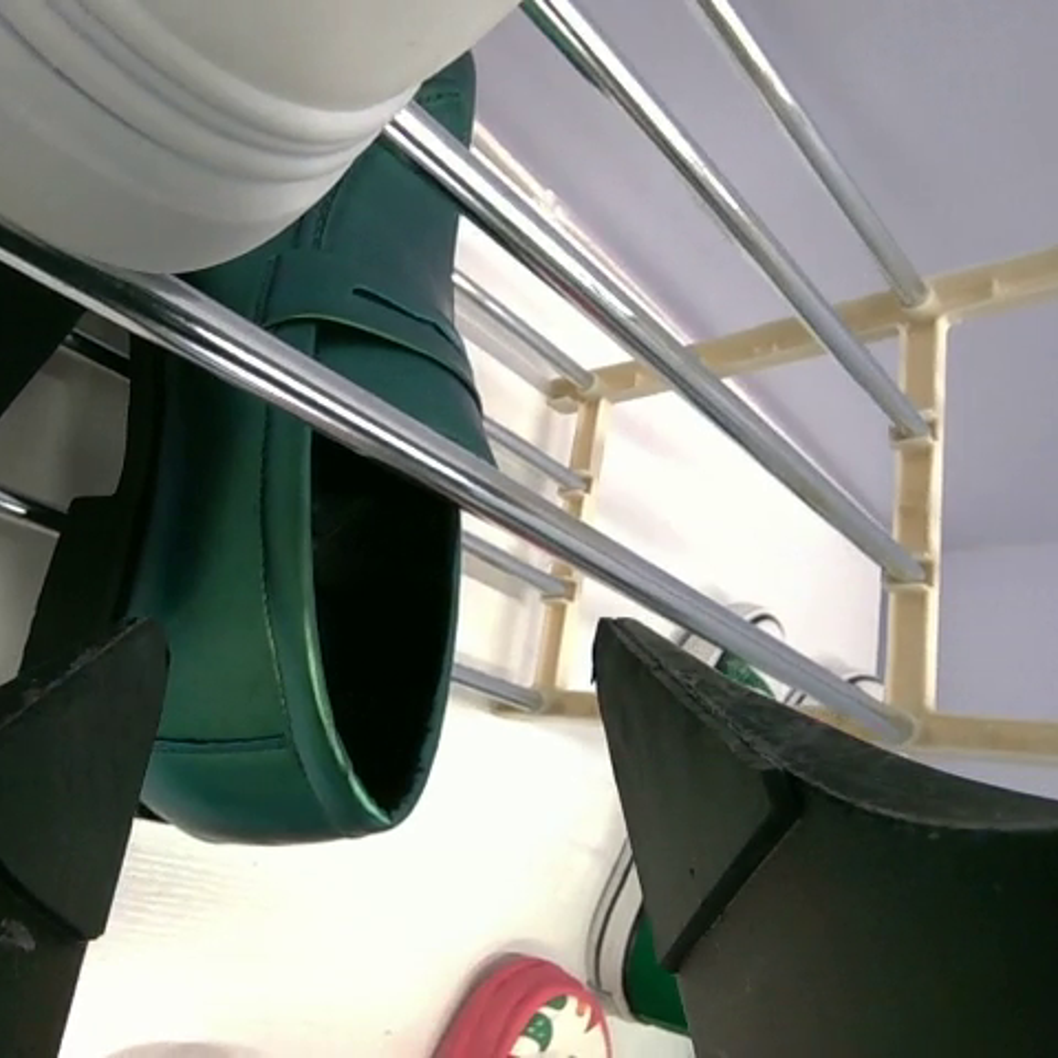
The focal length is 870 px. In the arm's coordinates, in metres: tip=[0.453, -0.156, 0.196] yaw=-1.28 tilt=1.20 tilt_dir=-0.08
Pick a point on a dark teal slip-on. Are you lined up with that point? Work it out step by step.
Dark teal slip-on: pixel (296, 567)
Spot straight below the gripper: (20, 660)
Error right in the picture: about 0.019 m
Error up in the picture: about 0.019 m
Picture right, in the arm's axes = (cos(yaw), sin(yaw)) = (cos(-1.28), sin(-1.28)) = (0.287, -0.958)
Picture up, in the arm's axes = (-sin(yaw), cos(yaw)) = (0.958, 0.287)
Move = error right * picture right + error up * picture up = 0.019 * (0.287, -0.958) + 0.019 * (0.958, 0.287) = (0.024, -0.013) m
Goal = tip + move = (0.453, -0.156) + (0.024, -0.013) = (0.477, -0.169) m
Distance to move = sqrt(0.024^2 + (-0.013)^2) = 0.027 m
Lined up (within 0.02 m)? 0.027 >= 0.02, so no
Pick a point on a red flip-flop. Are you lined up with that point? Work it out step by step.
Red flip-flop: pixel (525, 1008)
Spot straight below the gripper: (20, 660)
Error right in the picture: about 0.219 m
Error up in the picture: about -0.153 m
Picture right, in the arm's axes = (cos(yaw), sin(yaw)) = (cos(-1.28), sin(-1.28)) = (0.287, -0.958)
Picture up, in the arm's axes = (-sin(yaw), cos(yaw)) = (0.958, 0.287)
Move = error right * picture right + error up * picture up = 0.219 * (0.287, -0.958) + (-0.153) * (0.958, 0.287) = (-0.084, -0.254) m
Goal = tip + move = (0.453, -0.156) + (-0.084, -0.254) = (0.369, -0.410) m
Distance to move = sqrt((-0.084)^2 + (-0.254)^2) = 0.268 m
Lined up (within 0.02 m)? 0.268 >= 0.02, so no
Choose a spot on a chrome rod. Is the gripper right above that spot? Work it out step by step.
Chrome rod: pixel (869, 369)
Spot straight below the gripper: (20, 660)
Error right in the picture: about 0.205 m
Error up in the picture: about 0.095 m
Picture right, in the arm's axes = (cos(yaw), sin(yaw)) = (cos(-1.28), sin(-1.28)) = (0.287, -0.958)
Picture up, in the arm's axes = (-sin(yaw), cos(yaw)) = (0.958, 0.287)
Move = error right * picture right + error up * picture up = 0.205 * (0.287, -0.958) + 0.095 * (0.958, 0.287) = (0.150, -0.169) m
Goal = tip + move = (0.453, -0.156) + (0.150, -0.169) = (0.603, -0.325) m
Distance to move = sqrt(0.150^2 + (-0.169)^2) = 0.226 m
Lined up (within 0.02 m)? 0.226 >= 0.02, so no
